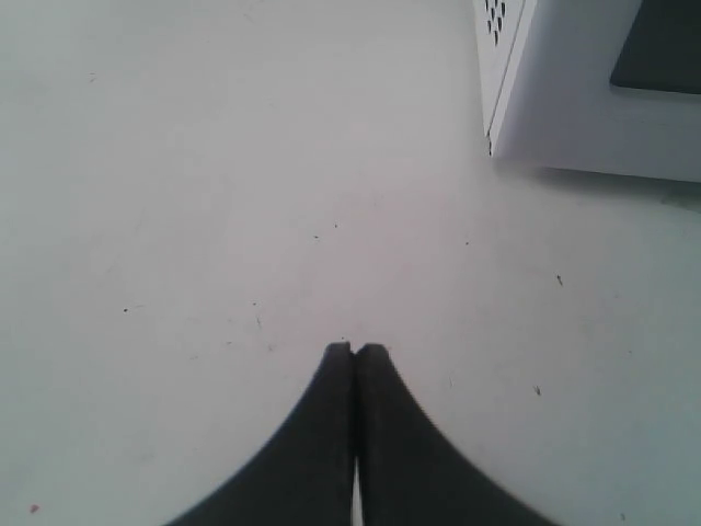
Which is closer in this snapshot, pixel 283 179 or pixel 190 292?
pixel 190 292

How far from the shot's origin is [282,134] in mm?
382

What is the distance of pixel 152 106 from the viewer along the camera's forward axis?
1.317 ft

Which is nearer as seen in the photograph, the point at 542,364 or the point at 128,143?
the point at 542,364

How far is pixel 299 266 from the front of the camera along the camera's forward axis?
0.288 meters

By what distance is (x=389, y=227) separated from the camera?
1.035 ft

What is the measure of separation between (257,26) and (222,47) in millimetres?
55

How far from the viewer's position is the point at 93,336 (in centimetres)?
24.8

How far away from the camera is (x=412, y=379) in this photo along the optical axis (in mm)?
240

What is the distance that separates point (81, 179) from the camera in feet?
1.095

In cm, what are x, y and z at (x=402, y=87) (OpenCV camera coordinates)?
(4.4, -12.3, 43.9)

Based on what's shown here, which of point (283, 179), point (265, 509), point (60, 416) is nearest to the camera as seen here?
point (265, 509)

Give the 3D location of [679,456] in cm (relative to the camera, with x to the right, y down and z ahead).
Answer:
(13.4, 8.8, 22.0)

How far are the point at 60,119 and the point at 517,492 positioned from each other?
365 millimetres

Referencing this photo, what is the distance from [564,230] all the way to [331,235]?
0.451 feet

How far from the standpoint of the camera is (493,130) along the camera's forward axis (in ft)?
1.092

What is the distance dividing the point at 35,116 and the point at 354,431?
0.386 metres

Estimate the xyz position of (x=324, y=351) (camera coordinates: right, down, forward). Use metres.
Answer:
(-0.011, 0.052, 0.248)

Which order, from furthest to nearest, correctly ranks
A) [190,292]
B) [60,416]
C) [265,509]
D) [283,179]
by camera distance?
1. [283,179]
2. [190,292]
3. [60,416]
4. [265,509]

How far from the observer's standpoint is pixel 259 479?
0.069 m

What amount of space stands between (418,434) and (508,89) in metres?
0.261

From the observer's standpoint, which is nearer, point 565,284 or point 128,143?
point 565,284

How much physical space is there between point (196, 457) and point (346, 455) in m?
0.156
